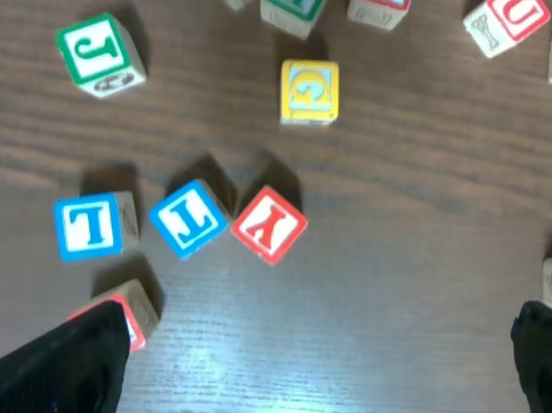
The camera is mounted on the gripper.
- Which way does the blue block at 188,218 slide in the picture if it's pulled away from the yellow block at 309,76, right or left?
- left
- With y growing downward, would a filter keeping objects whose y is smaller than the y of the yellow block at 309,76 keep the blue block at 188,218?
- no
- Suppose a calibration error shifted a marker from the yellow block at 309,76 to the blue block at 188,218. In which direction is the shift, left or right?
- left
